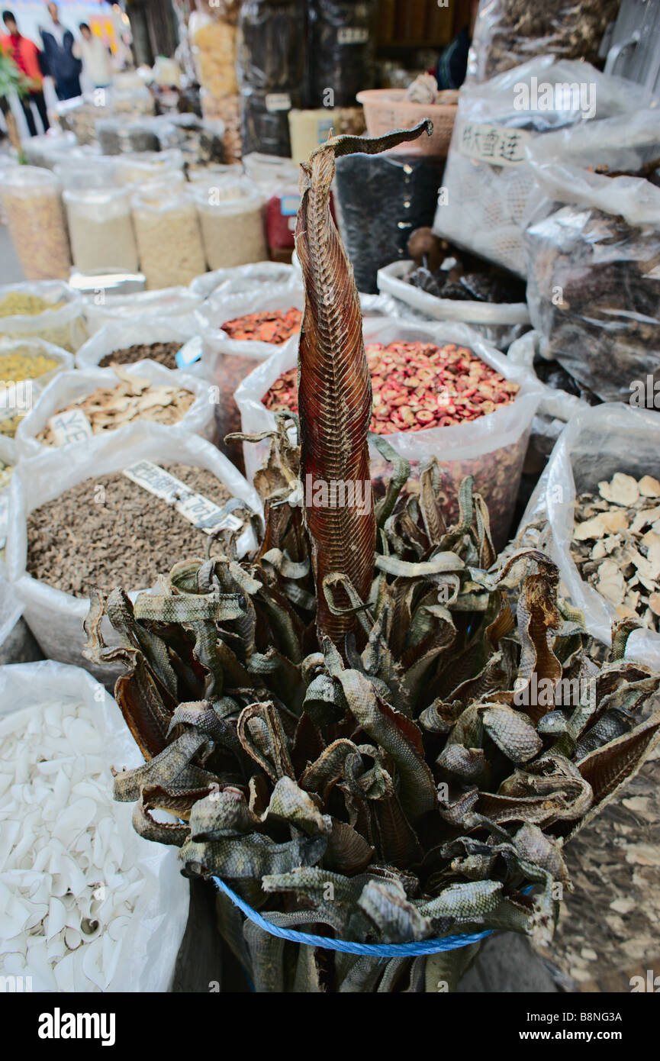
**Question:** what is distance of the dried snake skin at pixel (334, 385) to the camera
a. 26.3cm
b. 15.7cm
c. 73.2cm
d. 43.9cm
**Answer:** c.

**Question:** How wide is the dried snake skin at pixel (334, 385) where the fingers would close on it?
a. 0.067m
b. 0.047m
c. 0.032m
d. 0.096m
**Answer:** a.

